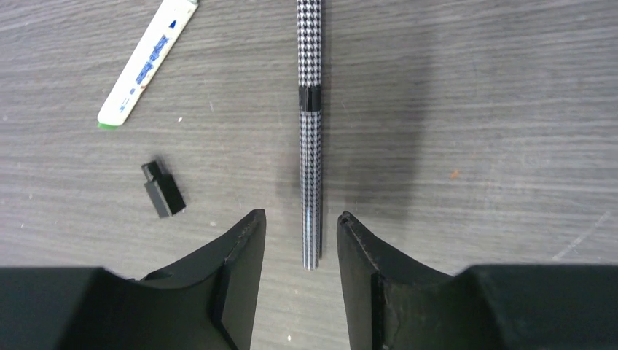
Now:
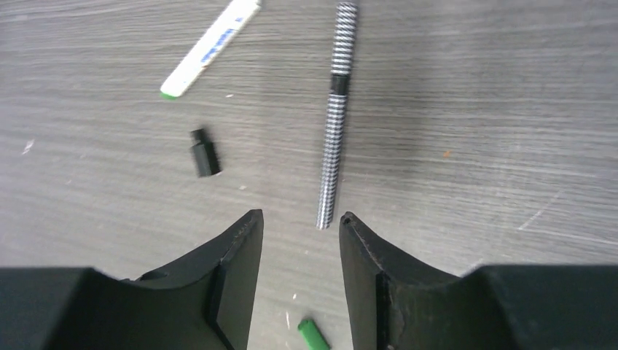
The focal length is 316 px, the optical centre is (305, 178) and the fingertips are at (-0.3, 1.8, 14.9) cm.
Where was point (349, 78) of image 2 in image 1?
[321, 88]
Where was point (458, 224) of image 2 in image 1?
[474, 257]
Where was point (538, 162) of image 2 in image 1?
[577, 178]
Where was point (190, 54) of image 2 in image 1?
[124, 72]
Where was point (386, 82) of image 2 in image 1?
[370, 89]
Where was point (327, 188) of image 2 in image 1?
[310, 219]
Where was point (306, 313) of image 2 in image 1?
out of view
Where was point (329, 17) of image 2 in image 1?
[287, 12]
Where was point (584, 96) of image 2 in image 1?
out of view
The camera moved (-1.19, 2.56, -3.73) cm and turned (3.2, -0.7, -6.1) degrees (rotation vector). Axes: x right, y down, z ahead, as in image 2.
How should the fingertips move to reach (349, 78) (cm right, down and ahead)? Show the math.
In image 1: (321, 88)
Lens distortion: small
Corrected for the turn = (321, 88) rotated by (-3.2, 0.7, 6.1) degrees = (333, 109)
Parallax in y = 109 − 78 = 31 px
Pixels from centre = 109 − 178 = -69 px
Depth = (focal length × move down − pixels from centre × move ahead) ÷ parallax = (316 × 2.56 − (-69) × (-3.73)) ÷ 31 = (808.96 − 257.37) ÷ 31 = 551.59 ÷ 31 = 17.8 cm
Right of the camera = (x − centre x) × depth ÷ focal length = (349 − 305) × 17.8 ÷ 316 = 2.5 cm
Down from the camera = (y − centre y) × depth ÷ focal length = (78 − 178) × 17.8 ÷ 316 = -5.6 cm
Offset = (right, down, depth) − fingertips = (2.5, -5.6, 17.8) − (-0.3, 1.8, 14.9) = (2.8, -7.4, 2.9) cm
Would the fingertips close on that exact spot? no
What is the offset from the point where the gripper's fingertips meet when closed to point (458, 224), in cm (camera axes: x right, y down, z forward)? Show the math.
In image 1: (474, 257)
Lens distortion: small
Corrected for the turn = (474, 257) rotated by (-3.2, 0.7, 6.1) degrees = (471, 295)
Parallax in y = 295 − 224 = 71 px
Pixels from centre = 295 − 178 = 117 px
Depth = (focal length × move down − pixels from centre × move ahead) ÷ parallax = (316 × 2.56 − 117 × (-3.73)) ÷ 71 = (808.96 − (-436.41)) ÷ 71 = 1245.37 ÷ 71 = 17.5 cm
Right of the camera = (x − centre x) × depth ÷ focal length = (458 − 305) × 17.5 ÷ 316 = 8.5 cm
Down from the camera = (y − centre y) × depth ÷ focal length = (224 − 178) × 17.5 ÷ 316 = 2.5 cm
Offset = (right, down, depth) − fingertips = (8.5, 2.5, 17.5) − (-0.3, 1.8, 14.9) = (8.8, 0.7, 2.6) cm
Would the fingertips close on that exact spot? no
